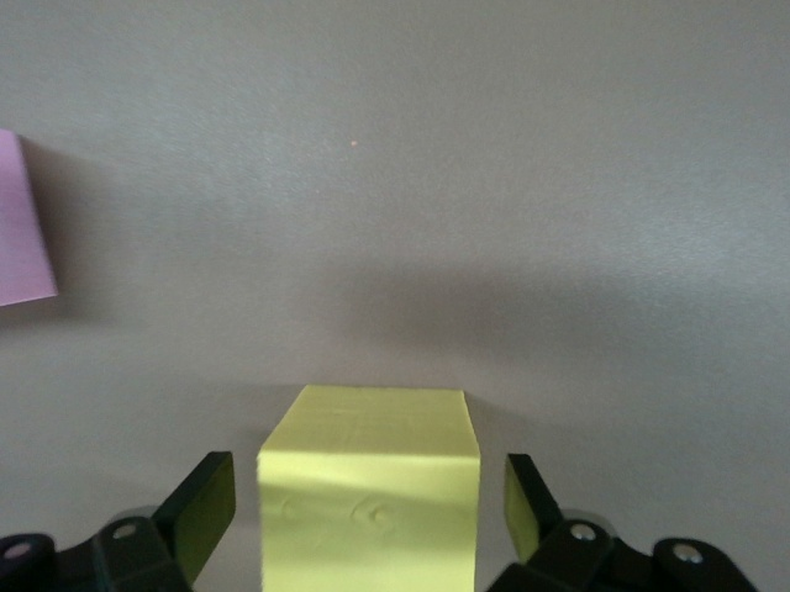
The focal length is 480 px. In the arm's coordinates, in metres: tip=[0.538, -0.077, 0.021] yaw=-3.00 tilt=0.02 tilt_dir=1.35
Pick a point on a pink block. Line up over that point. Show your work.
Pink block: pixel (26, 271)
Where the gripper would land: (368, 482)
Error right in the picture ≈ -0.126 m
Error up in the picture ≈ 0.074 m
Picture right, in the arm's axes = (cos(yaw), sin(yaw)) = (cos(-3.00), sin(-3.00)) = (-0.990, -0.141)
Picture up, in the arm's axes = (-sin(yaw), cos(yaw)) = (0.141, -0.990)
Move = error right × picture right + error up × picture up = -0.126 × (-0.990, -0.141) + 0.074 × (0.141, -0.990) = (0.135, -0.055) m
New position = tip + move = (0.538, -0.077) + (0.135, -0.055) = (0.673, -0.132) m
Distance to move = √(0.135² + (-0.055)²) = 0.146 m
Lined up already (within 0.02 m)? 0.146 ≥ 0.02, so no
